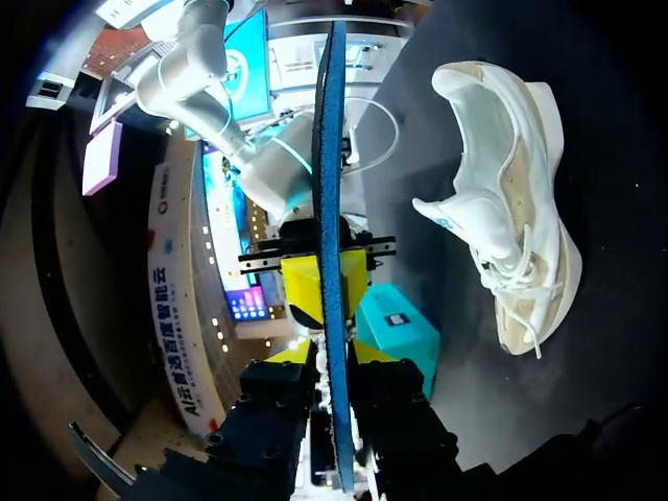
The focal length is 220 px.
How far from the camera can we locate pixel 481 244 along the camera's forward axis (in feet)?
0.389

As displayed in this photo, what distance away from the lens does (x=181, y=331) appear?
448.9 centimetres

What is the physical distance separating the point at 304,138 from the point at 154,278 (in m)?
6.063

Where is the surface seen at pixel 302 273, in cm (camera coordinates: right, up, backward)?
(-1.5, -0.9, -10.8)

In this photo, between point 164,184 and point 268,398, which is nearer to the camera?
point 268,398

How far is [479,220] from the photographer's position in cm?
10.4

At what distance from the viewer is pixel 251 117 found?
119.9 cm

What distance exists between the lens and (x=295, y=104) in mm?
3246

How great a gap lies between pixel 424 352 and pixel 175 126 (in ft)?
17.750

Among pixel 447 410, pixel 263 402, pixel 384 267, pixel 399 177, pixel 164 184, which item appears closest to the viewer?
pixel 263 402

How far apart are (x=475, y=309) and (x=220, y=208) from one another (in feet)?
21.992

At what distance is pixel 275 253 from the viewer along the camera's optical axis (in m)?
0.183

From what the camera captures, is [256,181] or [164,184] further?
[164,184]

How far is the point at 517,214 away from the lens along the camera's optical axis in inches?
4.10

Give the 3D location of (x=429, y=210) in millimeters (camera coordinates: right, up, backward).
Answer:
(59, 28, -124)

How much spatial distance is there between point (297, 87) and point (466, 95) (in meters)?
1.500

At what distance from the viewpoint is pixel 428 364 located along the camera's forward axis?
436 millimetres

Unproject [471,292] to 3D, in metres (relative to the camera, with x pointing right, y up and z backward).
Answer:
(0.230, -0.061, -0.311)

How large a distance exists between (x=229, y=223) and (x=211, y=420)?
632.7cm

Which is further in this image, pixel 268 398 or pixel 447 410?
pixel 447 410

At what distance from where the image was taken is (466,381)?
0.313 m

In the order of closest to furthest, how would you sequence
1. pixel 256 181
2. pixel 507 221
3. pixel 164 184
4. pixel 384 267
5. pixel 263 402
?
pixel 263 402 → pixel 507 221 → pixel 256 181 → pixel 384 267 → pixel 164 184

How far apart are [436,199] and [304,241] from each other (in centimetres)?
31.8
